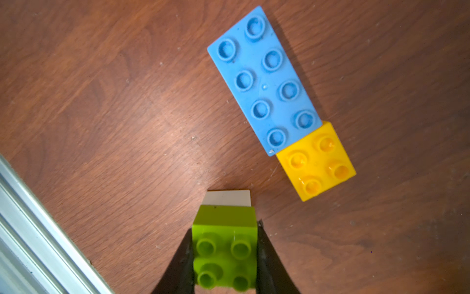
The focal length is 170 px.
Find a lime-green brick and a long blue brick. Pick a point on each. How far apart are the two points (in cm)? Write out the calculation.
Lime-green brick: at (224, 226), depth ≈ 7.9 cm
Long blue brick: at (247, 53), depth ≈ 7.9 cm
Offset across the image ≈ 7.8 cm
Depth offset = 7.9 − 7.9 = 0.0 cm
Total distance = √(offset across the image² + depth offset²) = √(7.8² + 0.0²) = 7.8 cm
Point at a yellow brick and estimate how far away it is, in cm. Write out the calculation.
Position in the image: (315, 162)
Opposite edges: (303, 138), (330, 188)
Size in pixels = √((330 − 303)² + (188 − 138)²) = 57 px
Real size ≈ 3.0 cm
Distance from the camera = focal length × real size / size in pixels = 170 × 3.0 / 57 = 8.9 cm
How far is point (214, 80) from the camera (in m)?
0.101
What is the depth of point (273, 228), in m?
0.118
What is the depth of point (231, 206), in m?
0.095
